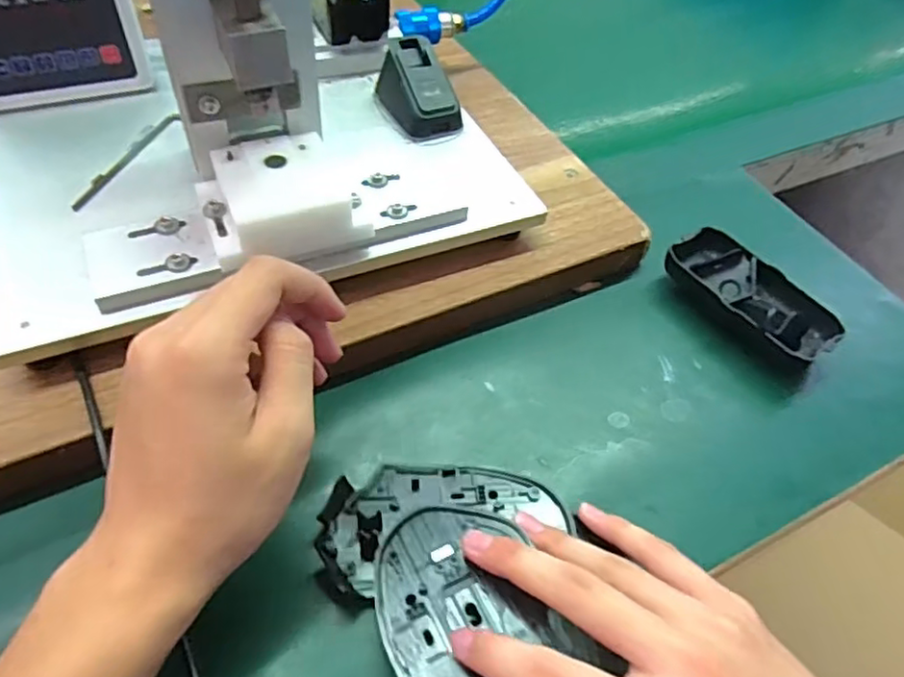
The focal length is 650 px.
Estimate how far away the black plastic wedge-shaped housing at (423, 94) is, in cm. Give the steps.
Endpoints: (390, 40), (440, 137)
Actual size ≈ 7.3 cm
Size in pixels = √((440 − 390)² + (137 − 40)²) = 109 px
Distance = focal length × actual size / size in pixels = 650 × 7.3 / 109 = 43.5 cm
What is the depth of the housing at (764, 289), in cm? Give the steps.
Endpoints: (678, 242), (819, 355)
Actual size ≈ 11.5 cm
Size in pixels = √((819 − 678)² + (355 − 242)²) = 181 px
Distance = focal length × actual size / size in pixels = 650 × 11.5 / 181 = 41.3 cm
